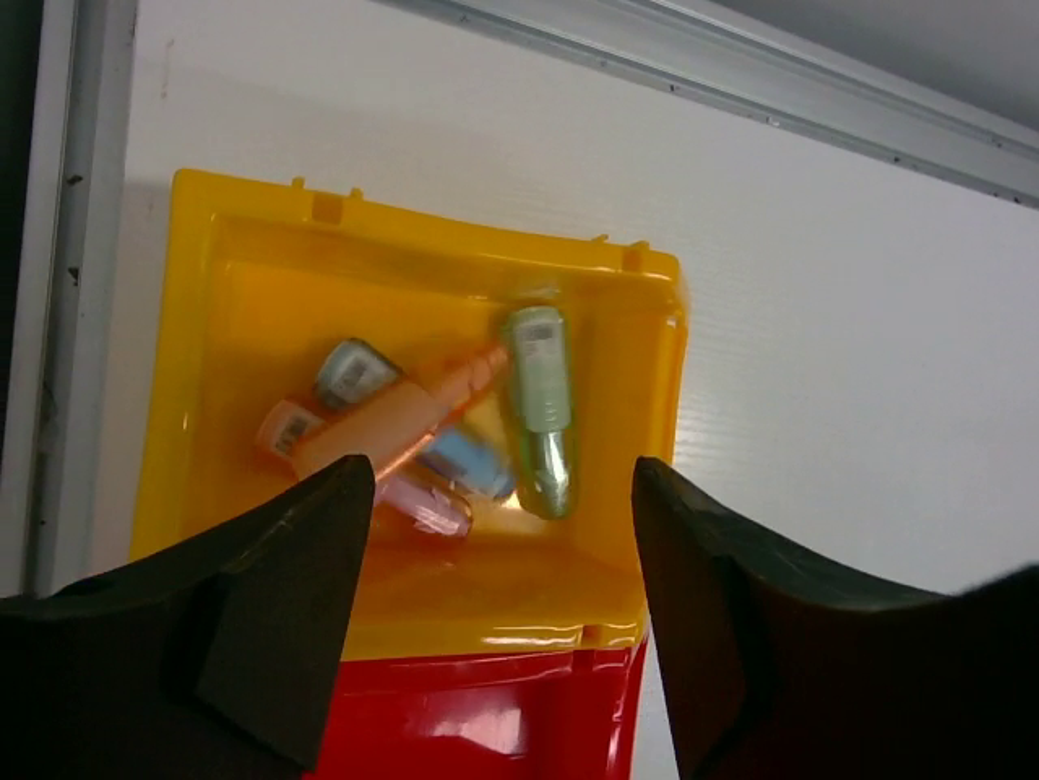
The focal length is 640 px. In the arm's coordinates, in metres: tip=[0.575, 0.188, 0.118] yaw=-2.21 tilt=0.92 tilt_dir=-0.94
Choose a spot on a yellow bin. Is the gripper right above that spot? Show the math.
Yellow bin: pixel (280, 272)
Where the gripper would land: (432, 444)
Error right in the picture ≈ -0.048 m
Error up in the picture ≈ 0.061 m
Picture right, in the arm's axes = (cos(yaw), sin(yaw)) = (cos(-2.21), sin(-2.21)) = (-0.597, -0.803)
Picture up, in the arm's axes = (-sin(yaw), cos(yaw)) = (0.803, -0.597)
Move = error right · picture right + error up · picture up = -0.048 · (-0.597, -0.803) + 0.061 · (0.803, -0.597) = (0.078, 0.002) m
Target = tip + move = (0.575, 0.188) + (0.078, 0.002) = (0.653, 0.190) m
Length of the move = √(0.078² + 0.002²) = 0.078 m
Lined up (within 0.02 m)? 0.078 ≥ 0.02, so no
